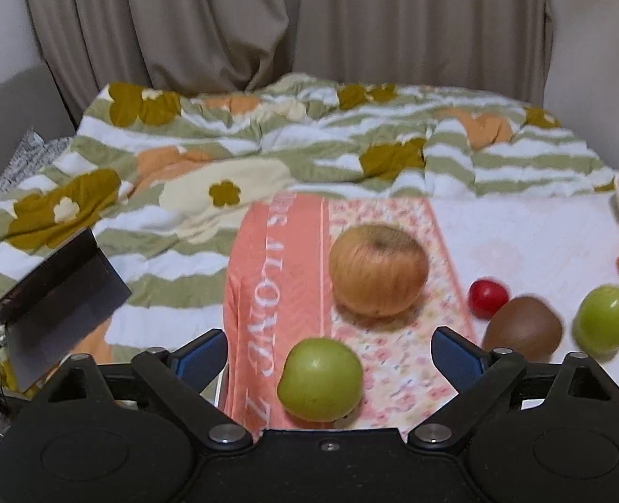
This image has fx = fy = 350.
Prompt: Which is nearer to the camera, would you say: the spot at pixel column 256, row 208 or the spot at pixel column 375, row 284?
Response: the spot at pixel column 375, row 284

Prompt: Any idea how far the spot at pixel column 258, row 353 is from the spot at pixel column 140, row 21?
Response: 1.338 m

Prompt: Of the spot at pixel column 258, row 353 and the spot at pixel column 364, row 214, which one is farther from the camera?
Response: the spot at pixel column 364, row 214

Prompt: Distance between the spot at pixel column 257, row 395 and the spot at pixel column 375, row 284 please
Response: 0.105 m

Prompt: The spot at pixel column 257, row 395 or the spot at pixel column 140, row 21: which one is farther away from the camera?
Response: the spot at pixel column 140, row 21

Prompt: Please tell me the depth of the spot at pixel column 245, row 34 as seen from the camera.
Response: 1.063 m

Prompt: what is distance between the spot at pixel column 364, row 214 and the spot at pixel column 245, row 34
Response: 1.060 m

